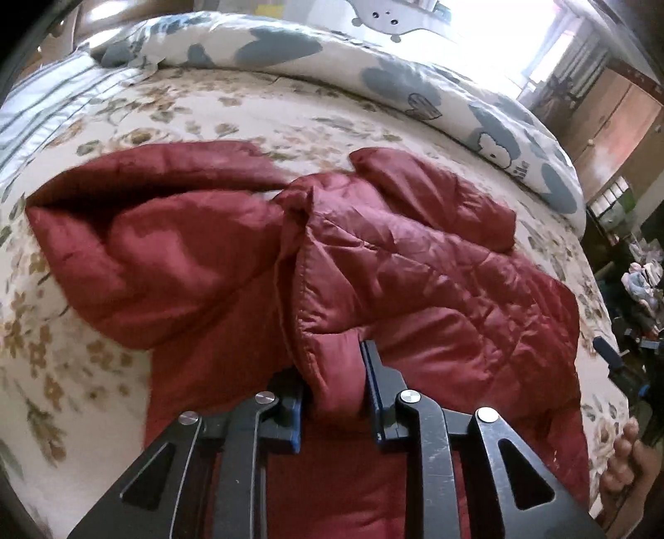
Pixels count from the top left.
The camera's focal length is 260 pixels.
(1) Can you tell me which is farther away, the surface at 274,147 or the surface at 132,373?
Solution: the surface at 274,147
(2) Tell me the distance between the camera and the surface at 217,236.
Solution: roughly 11cm
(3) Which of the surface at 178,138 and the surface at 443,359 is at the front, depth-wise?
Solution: the surface at 443,359
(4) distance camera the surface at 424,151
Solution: roughly 37cm
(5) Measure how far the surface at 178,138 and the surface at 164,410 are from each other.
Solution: roughly 28cm
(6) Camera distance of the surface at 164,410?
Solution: roughly 10cm
